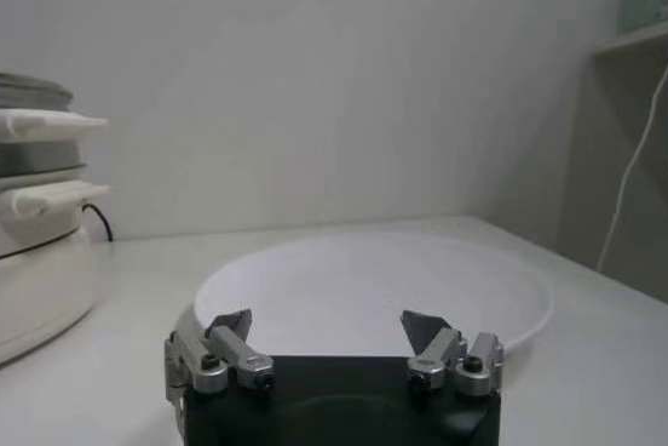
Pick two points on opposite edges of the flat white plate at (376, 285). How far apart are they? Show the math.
Physical size: about 29.2 cm
Opposite edges: (197, 294), (551, 294)
Apparent size = 551 - 197 = 354 px
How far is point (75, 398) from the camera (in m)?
0.274
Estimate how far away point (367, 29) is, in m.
0.659
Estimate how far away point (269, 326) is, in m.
0.345
